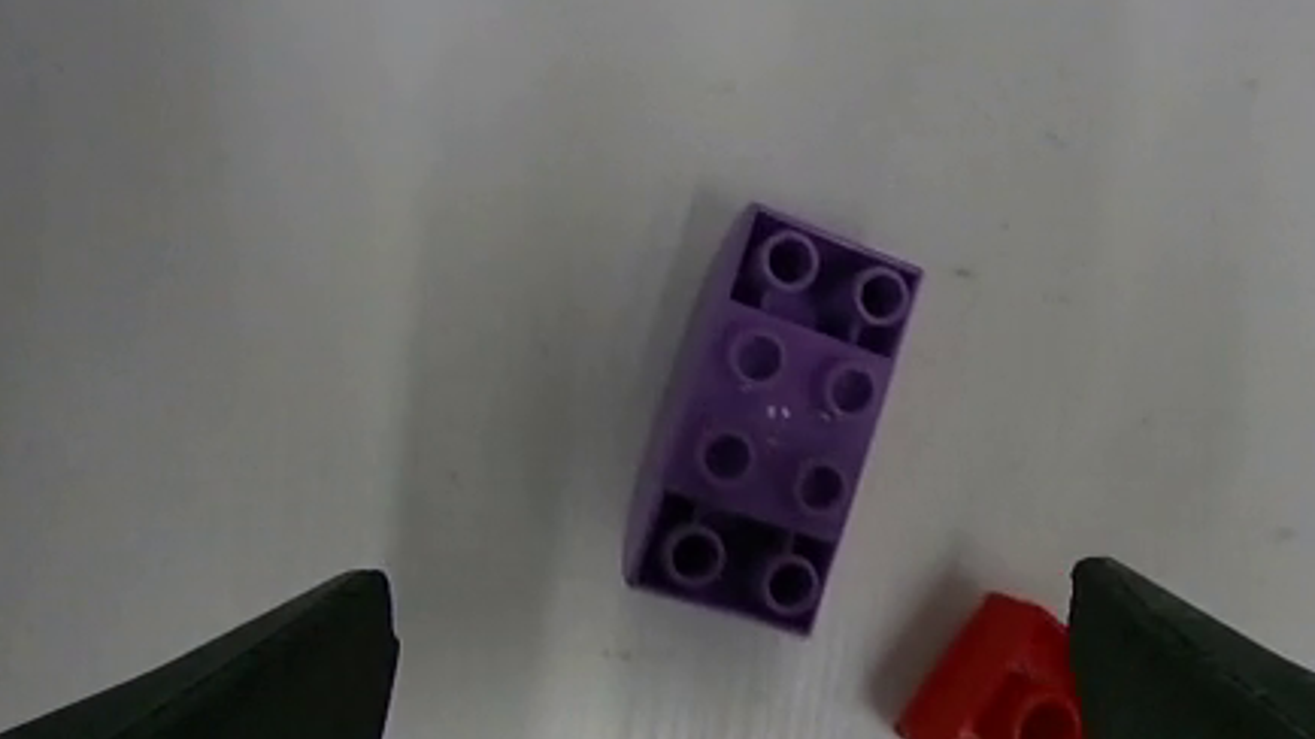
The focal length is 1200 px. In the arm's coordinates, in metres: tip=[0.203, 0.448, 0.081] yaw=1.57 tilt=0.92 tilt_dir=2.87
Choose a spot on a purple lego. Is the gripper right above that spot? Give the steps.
Purple lego: pixel (771, 413)
Going straight down, the gripper lands at: (663, 565)
Error right in the picture ≈ 0.017 m
Error up in the picture ≈ 0.023 m
Picture right, in the arm's axes = (cos(yaw), sin(yaw)) = (cos(1.57), sin(1.57)) = (0.001, 1.000)
Picture up, in the arm's axes = (-sin(yaw), cos(yaw)) = (-1.000, 0.001)
Move = error right × picture right + error up × picture up = 0.017 × (0.001, 1.000) + 0.023 × (-1.000, 0.001) = (-0.023, 0.017) m
New position = tip + move = (0.203, 0.448) + (-0.023, 0.017) = (0.180, 0.465) m
Length of the move = √((-0.023)² + 0.017²) = 0.029 m
Lined up (within 0.02 m)? 0.029 ≥ 0.02, so no
